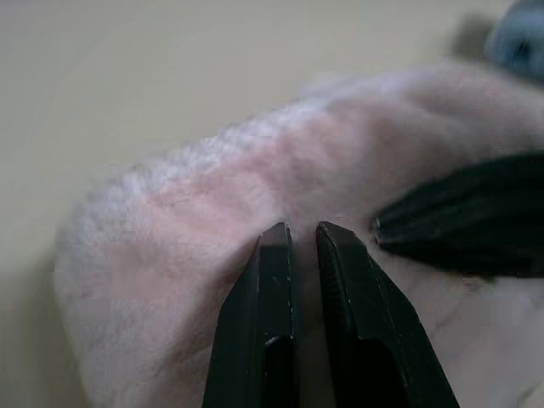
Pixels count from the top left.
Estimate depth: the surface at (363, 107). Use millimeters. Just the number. 128
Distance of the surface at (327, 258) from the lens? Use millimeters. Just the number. 82
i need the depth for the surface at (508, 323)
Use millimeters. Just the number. 99
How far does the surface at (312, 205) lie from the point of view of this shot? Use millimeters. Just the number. 110
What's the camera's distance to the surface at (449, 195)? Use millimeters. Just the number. 102
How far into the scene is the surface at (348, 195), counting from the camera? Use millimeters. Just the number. 113
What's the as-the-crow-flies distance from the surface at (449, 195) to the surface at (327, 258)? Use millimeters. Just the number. 48
